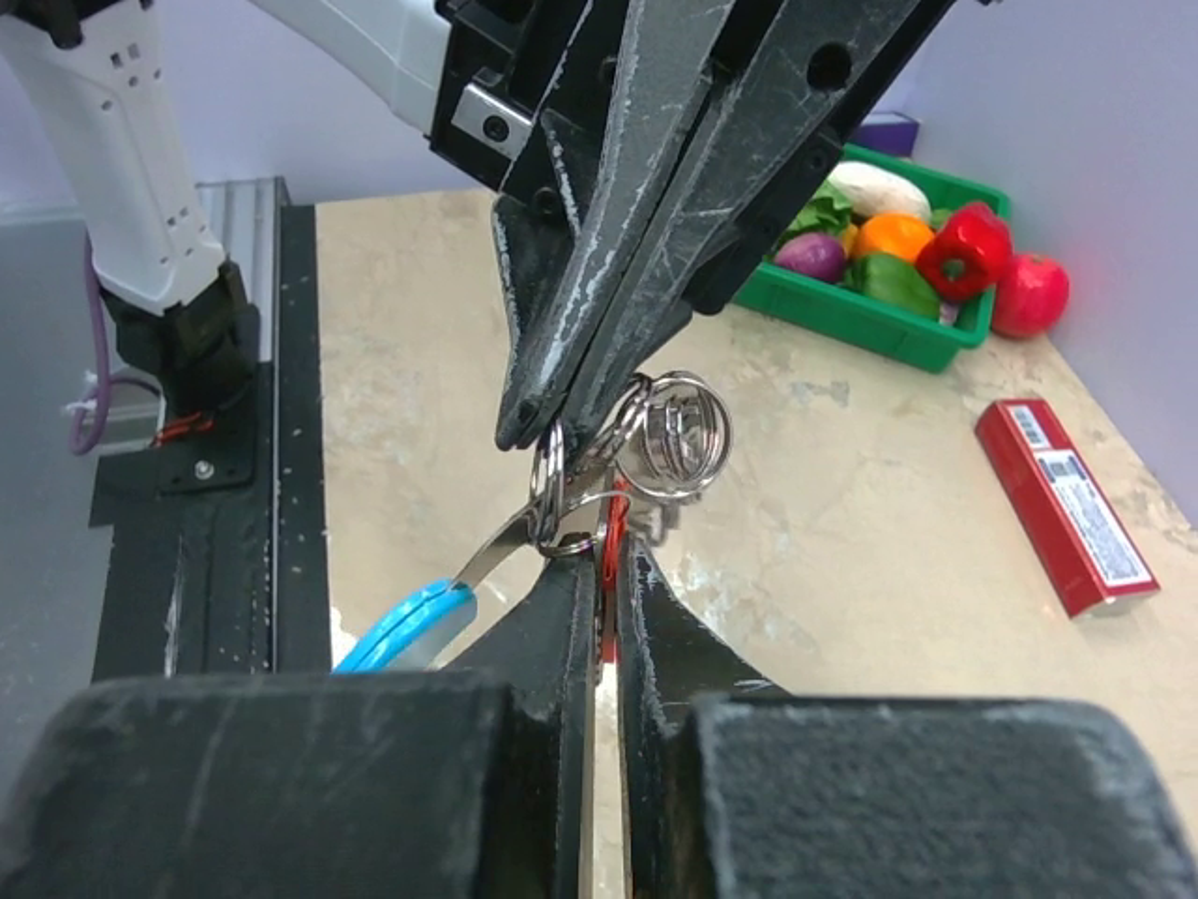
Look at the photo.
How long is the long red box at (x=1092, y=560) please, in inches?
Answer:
7.4
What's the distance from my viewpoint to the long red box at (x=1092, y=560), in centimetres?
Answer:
54.4
